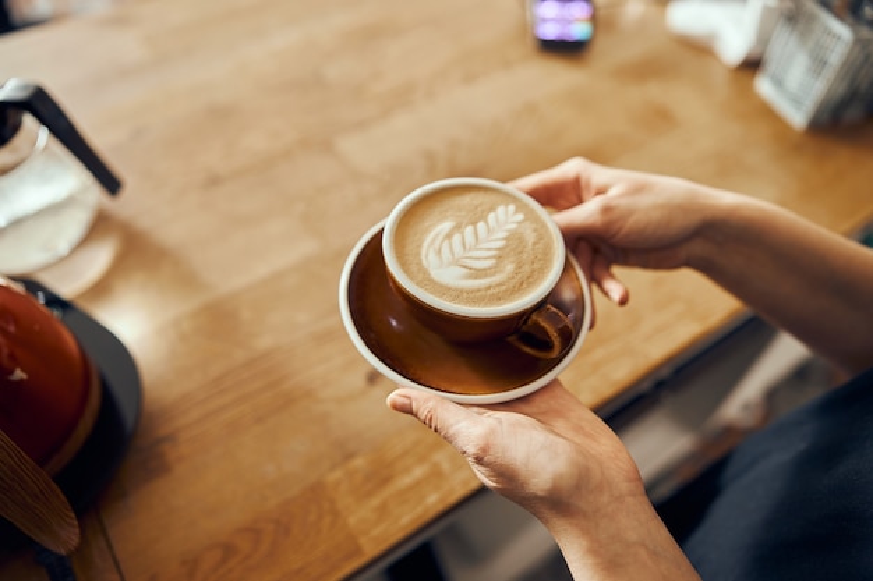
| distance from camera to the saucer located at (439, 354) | 508 mm |
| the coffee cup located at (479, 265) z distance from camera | 502 mm |
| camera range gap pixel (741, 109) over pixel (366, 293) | 242 mm |
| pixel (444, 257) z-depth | 503 mm |
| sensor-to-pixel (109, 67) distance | 741 mm |
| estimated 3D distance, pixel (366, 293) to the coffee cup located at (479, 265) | 72 mm |
